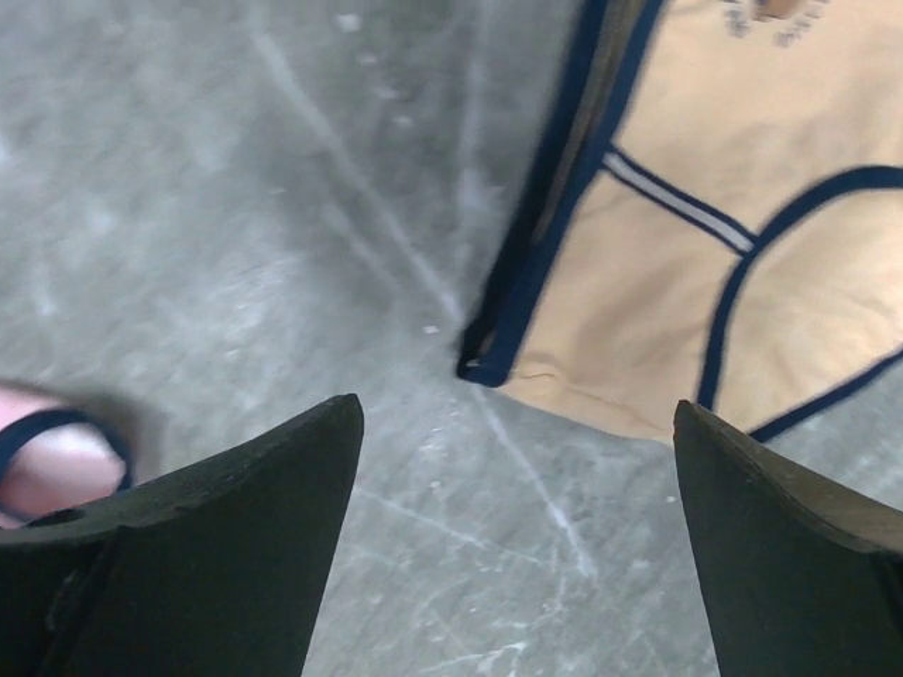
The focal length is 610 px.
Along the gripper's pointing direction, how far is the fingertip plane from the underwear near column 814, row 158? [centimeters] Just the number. 10.8
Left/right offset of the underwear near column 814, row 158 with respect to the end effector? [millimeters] right by 103
